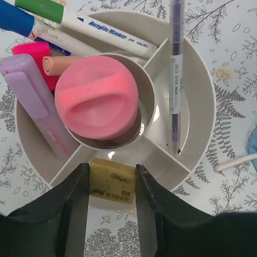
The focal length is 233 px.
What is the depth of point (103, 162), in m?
0.15
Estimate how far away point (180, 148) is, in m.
0.21
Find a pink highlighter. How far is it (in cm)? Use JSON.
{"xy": [33, 51], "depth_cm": 15.3}
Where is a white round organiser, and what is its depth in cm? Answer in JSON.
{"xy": [201, 87], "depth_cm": 17.1}
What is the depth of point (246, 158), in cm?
24.0
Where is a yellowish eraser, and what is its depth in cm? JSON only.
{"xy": [114, 183], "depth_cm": 14.3}
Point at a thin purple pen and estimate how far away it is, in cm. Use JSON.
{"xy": [176, 75], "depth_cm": 17.4}
